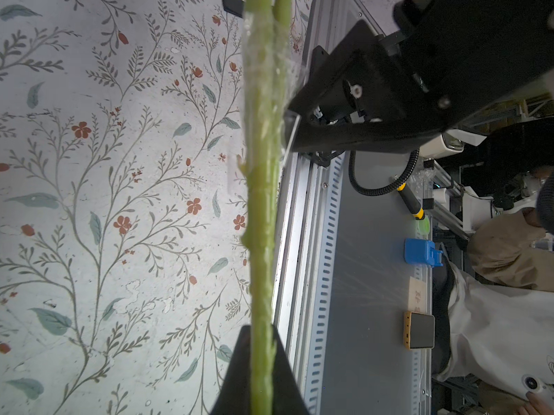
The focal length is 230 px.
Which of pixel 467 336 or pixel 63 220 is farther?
pixel 467 336

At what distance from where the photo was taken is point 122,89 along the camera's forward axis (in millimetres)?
220

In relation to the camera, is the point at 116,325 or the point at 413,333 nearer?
the point at 116,325

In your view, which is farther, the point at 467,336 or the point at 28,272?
the point at 467,336

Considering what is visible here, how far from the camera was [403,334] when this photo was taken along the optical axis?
0.559 metres

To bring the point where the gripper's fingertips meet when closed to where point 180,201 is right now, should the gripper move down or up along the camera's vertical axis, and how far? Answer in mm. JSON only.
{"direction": "up", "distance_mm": 56}

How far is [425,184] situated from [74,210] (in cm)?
79.4

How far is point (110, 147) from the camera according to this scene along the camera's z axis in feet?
0.694

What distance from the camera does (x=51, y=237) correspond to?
18.2 cm

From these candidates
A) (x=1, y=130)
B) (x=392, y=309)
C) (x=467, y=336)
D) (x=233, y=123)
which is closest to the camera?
(x=1, y=130)

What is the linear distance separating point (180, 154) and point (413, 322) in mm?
619

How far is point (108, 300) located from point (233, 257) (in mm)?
130

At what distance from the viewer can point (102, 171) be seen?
0.206 metres

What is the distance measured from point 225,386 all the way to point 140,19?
31.6cm

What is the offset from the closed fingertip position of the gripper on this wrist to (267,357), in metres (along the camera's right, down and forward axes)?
(0.003, -0.012, -0.034)

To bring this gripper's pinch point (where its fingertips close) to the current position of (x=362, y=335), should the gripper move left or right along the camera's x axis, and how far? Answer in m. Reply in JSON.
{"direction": "right", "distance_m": 0.165}

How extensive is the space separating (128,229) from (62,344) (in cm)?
9.9

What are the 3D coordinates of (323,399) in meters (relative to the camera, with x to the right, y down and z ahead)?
(0.073, 0.287, 0.377)

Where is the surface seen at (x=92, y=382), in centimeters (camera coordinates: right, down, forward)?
(-16.1, 14.3, 19.4)

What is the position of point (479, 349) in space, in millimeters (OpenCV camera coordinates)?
(673, 444, 822)

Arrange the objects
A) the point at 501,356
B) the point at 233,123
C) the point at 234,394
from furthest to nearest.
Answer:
1. the point at 501,356
2. the point at 233,123
3. the point at 234,394

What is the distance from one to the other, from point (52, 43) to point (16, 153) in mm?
96

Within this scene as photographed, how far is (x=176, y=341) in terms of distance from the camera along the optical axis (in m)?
0.239

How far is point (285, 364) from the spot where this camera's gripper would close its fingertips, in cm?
2.6

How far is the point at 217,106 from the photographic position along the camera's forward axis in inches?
11.26

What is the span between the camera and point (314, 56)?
40.5 centimetres

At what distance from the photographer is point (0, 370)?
16.1 cm
